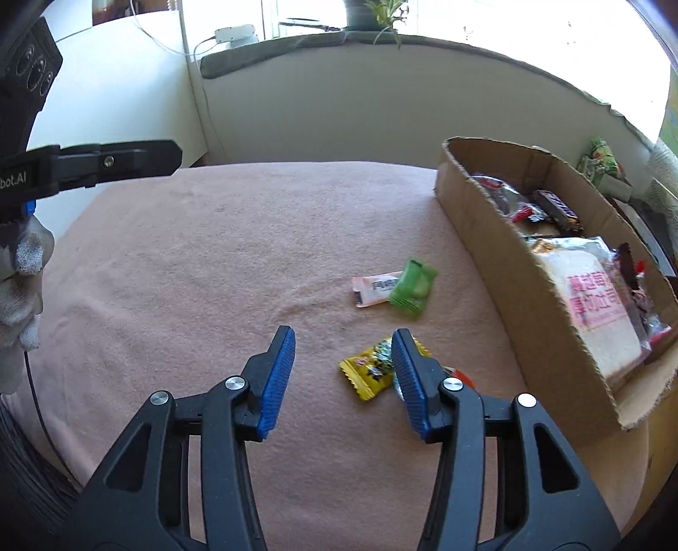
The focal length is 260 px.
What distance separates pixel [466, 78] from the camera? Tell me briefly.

The estimated depth of pixel [466, 78] from the camera is 454 mm.

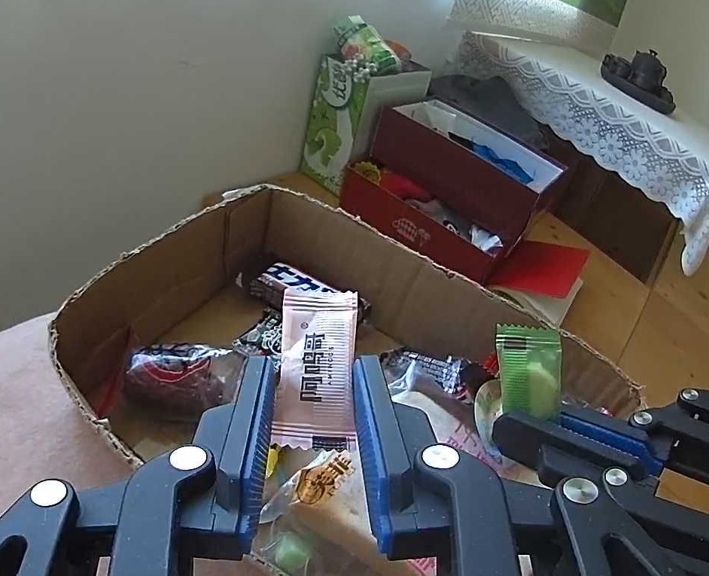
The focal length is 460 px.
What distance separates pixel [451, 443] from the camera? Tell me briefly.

The estimated depth of pixel [451, 443] from the camera is 189 mm.

